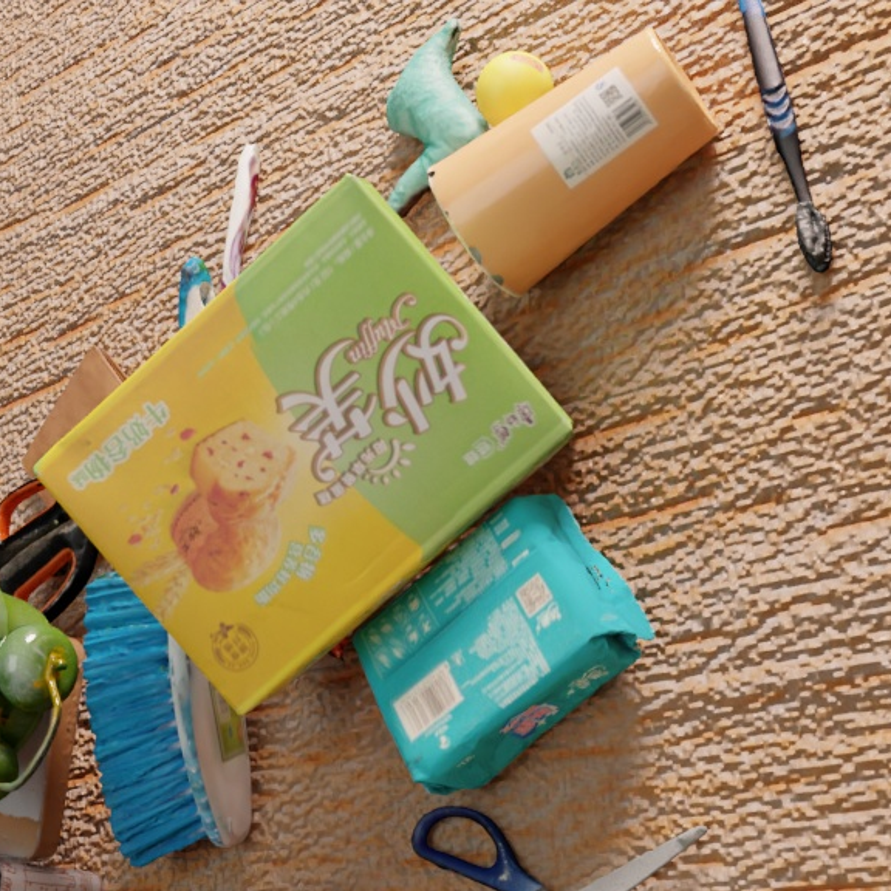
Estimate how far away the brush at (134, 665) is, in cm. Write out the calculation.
Edges: (188, 259), (234, 846)
Physical size across the line of sight: about 31.4 cm
Size in pixels = sqrt((234 - 188)^2 + (846 - 259)^2) = 589 px
Focal length: about 1420 px
Distance = focal length * physical size / size in pixels = 1420 * 31.4 / 589 = 75.7 cm
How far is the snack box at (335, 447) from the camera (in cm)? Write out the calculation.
Edges: (133, 591), (469, 297)
Physical size across the line of sight: about 21.2 cm
Size in pixels = sqrt((469 - 133)^2 + (591 - 297)^2) = 446 px
Distance = focal length * physical size / size in pixels = 1420 * 21.2 / 446 = 67.5 cm
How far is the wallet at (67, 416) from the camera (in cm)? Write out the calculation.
Edges: (120, 366), (24, 463)
Physical size across the line of sight: about 8.8 cm
Size in pixels = sqrt((120 - 24)^2 + (463 - 366)^2) = 136 px
Distance = focal length * physical size / size in pixels = 1420 * 8.8 / 136 = 91.9 cm
